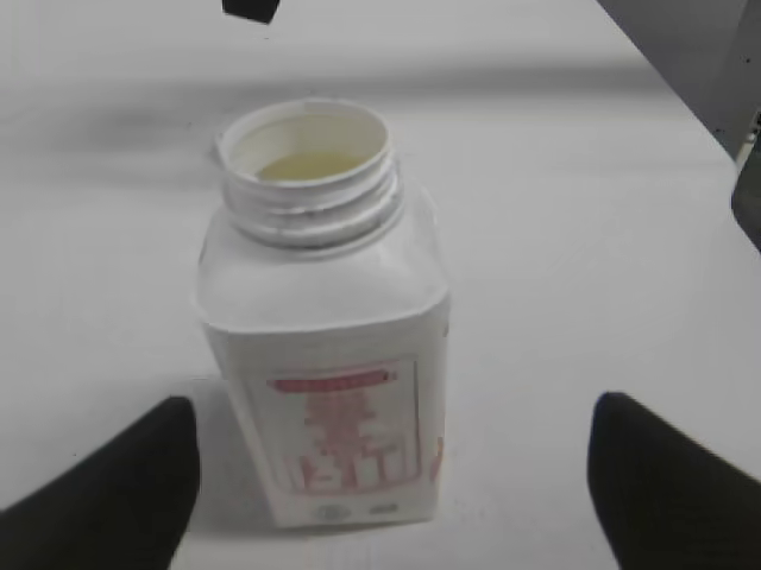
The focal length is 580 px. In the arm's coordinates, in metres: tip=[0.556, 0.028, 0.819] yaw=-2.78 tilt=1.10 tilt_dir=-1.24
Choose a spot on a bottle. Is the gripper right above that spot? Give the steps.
Bottle: pixel (324, 290)
Going straight down, the gripper lands at: (374, 565)
Error right in the picture ≈ -0.016 m
Error up in the picture ≈ 0.028 m
Picture right, in the arm's axes = (cos(yaw), sin(yaw)) = (cos(-2.78), sin(-2.78)) = (-0.935, -0.354)
Picture up, in the arm's axes = (-sin(yaw), cos(yaw)) = (0.354, -0.935)
Move = error right * picture right + error up * picture up = -0.016 * (-0.935, -0.354) + 0.028 * (0.354, -0.935) = (0.025, -0.021) m
Target = tip + move = (0.556, 0.028) + (0.025, -0.021) = (0.581, 0.007) m
Distance to move = sqrt(0.025^2 + (-0.021)^2) = 0.033 m
Lined up (within 0.02 m)? 0.033 >= 0.02, so no
